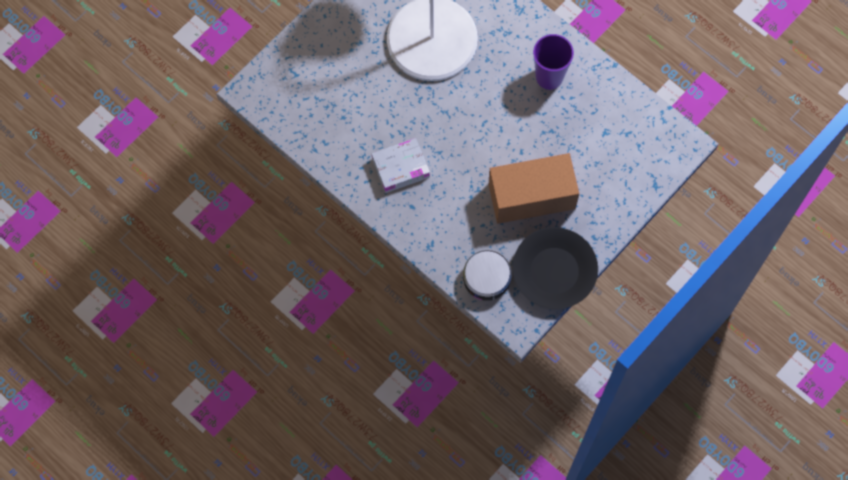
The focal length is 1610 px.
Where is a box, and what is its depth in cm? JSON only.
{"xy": [400, 165], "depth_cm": 288.2}
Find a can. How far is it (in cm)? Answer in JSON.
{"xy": [487, 275], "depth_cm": 280.8}
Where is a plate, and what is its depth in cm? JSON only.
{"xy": [555, 268], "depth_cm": 284.3}
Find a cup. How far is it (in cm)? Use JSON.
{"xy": [552, 60], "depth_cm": 295.2}
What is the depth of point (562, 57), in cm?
292.4
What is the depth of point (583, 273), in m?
2.835
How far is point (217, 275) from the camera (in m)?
3.603
